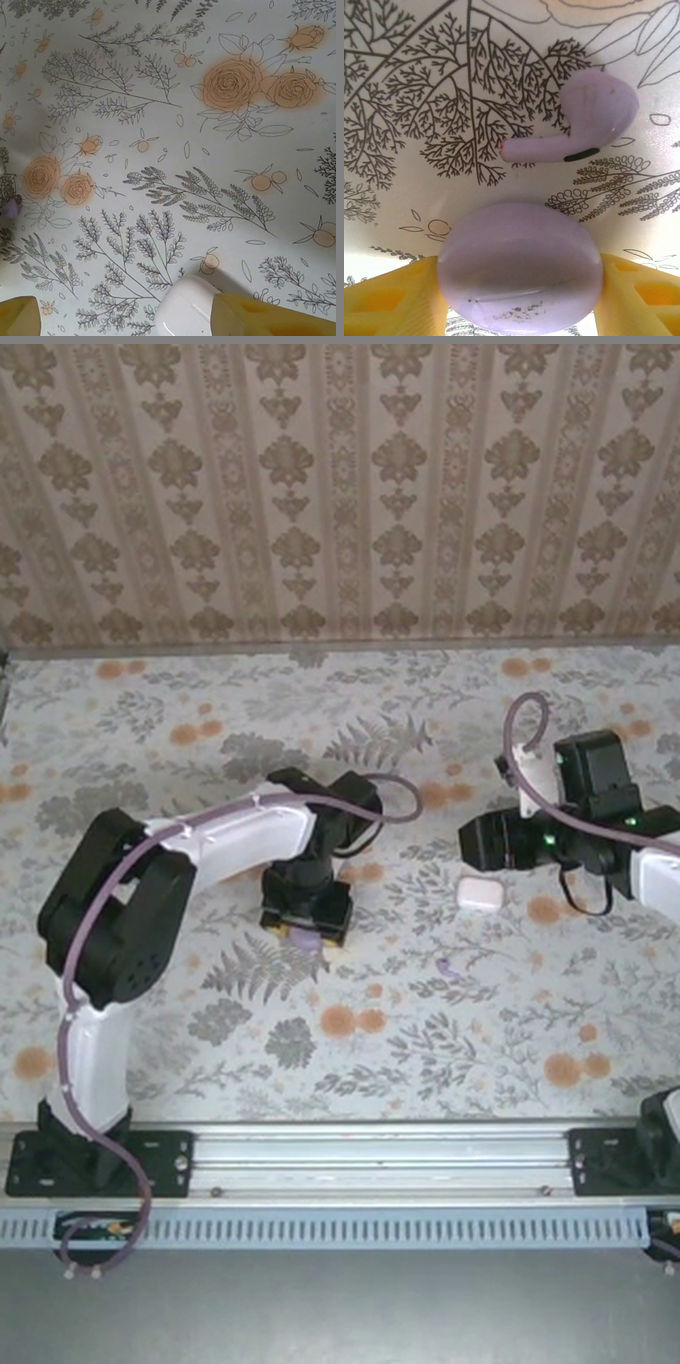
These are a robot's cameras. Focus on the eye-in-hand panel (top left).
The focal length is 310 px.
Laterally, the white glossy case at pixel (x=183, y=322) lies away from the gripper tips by 3.6 cm right.
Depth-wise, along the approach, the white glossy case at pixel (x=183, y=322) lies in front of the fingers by 6.2 cm.
